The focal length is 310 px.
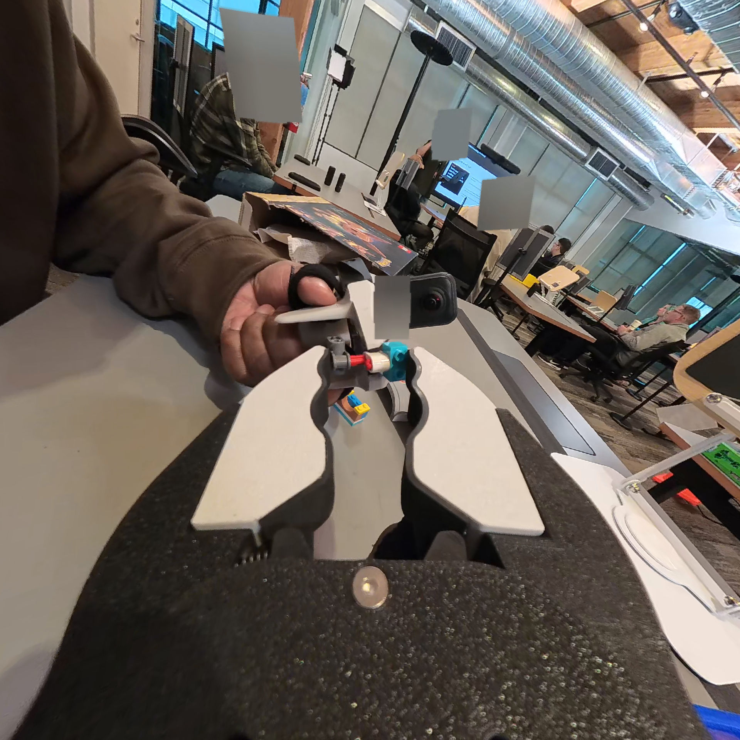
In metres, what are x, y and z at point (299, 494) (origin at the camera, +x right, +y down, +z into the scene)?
(-0.015, 0.027, 0.068)

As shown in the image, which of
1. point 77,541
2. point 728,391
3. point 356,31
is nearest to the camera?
point 77,541

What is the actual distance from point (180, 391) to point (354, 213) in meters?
1.751

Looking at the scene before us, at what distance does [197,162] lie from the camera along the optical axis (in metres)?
1.728

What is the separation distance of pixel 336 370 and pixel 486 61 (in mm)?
6603

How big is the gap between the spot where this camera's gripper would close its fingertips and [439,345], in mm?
426

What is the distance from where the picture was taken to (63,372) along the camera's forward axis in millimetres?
216

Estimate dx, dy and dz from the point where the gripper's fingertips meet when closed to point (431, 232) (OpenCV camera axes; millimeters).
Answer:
(863, -1931, 4238)

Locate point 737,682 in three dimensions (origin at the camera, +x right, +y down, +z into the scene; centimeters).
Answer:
(30.9, 26.2, 26.1)

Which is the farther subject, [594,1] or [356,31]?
[356,31]

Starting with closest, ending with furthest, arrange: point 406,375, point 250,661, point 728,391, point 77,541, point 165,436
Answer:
point 250,661 → point 406,375 → point 77,541 → point 165,436 → point 728,391

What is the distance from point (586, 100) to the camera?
4.185 metres

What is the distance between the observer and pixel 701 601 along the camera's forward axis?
31.9 centimetres

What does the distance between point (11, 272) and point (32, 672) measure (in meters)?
0.260

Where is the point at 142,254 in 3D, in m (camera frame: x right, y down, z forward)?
(-0.206, -0.105, 0.282)

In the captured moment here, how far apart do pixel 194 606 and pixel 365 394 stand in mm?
302

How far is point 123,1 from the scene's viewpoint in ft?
8.128

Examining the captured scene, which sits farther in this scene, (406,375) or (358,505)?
(358,505)

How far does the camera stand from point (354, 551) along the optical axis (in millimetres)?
210

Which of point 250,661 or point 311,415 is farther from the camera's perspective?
point 311,415

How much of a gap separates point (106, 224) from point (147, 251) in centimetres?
4.5

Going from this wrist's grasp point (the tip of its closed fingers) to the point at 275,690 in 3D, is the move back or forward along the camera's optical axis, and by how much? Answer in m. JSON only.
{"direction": "back", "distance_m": 0.105}

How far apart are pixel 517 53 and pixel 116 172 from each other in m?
5.647

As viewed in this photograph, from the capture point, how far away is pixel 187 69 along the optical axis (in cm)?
131.8

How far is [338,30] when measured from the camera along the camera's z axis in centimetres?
438.4

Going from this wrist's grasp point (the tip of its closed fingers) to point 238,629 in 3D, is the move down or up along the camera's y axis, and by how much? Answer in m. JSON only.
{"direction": "down", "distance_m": 0.046}

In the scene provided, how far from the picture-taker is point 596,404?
3.471 metres
